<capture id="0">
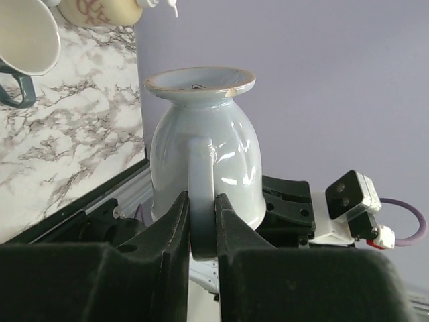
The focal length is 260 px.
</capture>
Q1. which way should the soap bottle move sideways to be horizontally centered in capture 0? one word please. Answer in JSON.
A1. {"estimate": "right"}

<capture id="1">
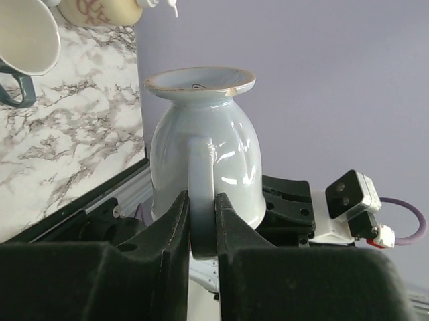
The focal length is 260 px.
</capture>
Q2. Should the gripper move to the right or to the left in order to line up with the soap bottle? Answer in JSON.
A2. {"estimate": "left"}

